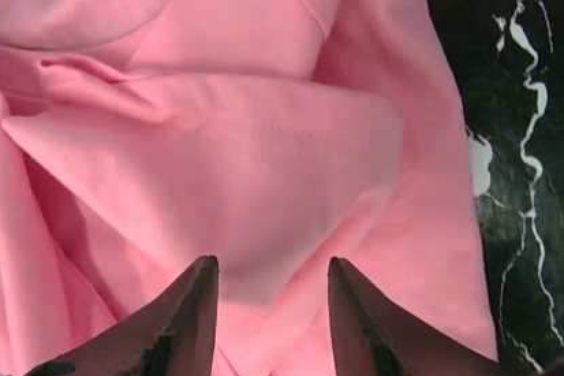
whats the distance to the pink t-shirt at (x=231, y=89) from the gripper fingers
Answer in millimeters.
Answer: 58 millimeters.
